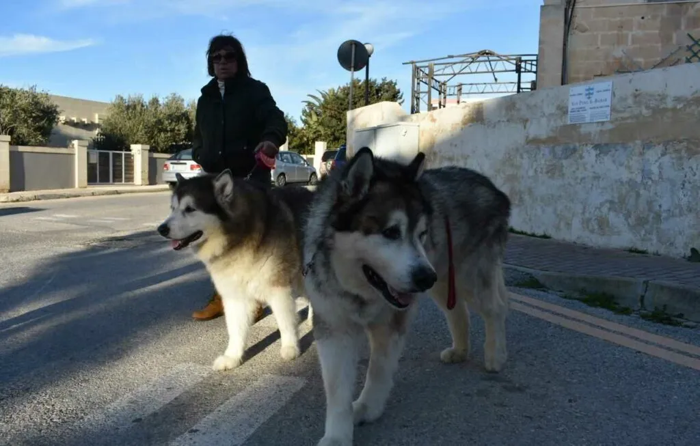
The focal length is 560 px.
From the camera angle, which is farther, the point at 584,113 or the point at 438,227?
the point at 584,113

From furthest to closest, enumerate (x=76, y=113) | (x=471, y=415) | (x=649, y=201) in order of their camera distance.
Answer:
1. (x=76, y=113)
2. (x=649, y=201)
3. (x=471, y=415)

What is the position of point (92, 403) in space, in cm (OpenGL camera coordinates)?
(-145, -102, -313)

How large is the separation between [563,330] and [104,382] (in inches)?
141

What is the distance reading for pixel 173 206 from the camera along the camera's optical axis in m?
4.13

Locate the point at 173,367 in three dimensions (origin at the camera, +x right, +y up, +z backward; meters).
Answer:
(-1.19, -0.98, -3.76)

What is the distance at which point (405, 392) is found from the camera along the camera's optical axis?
3.38 m

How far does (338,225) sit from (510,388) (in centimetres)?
166

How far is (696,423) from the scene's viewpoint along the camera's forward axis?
118 inches

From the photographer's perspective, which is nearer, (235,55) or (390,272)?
(390,272)

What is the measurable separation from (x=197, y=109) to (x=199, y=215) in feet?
5.03

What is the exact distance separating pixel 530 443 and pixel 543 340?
1.83 metres

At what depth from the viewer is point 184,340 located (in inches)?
171

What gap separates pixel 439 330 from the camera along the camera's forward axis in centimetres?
471

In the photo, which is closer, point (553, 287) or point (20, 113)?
point (553, 287)

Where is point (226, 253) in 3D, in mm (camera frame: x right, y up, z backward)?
(-877, -219, -3949)

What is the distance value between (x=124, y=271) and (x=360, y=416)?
194 inches

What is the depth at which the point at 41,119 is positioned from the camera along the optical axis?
29953 millimetres

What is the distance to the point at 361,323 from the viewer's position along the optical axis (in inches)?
110

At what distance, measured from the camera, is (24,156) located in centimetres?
2228

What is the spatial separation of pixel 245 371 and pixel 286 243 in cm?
99

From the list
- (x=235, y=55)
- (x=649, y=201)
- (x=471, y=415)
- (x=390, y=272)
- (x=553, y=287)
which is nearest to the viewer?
(x=390, y=272)

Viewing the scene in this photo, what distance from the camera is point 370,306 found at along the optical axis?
278 centimetres
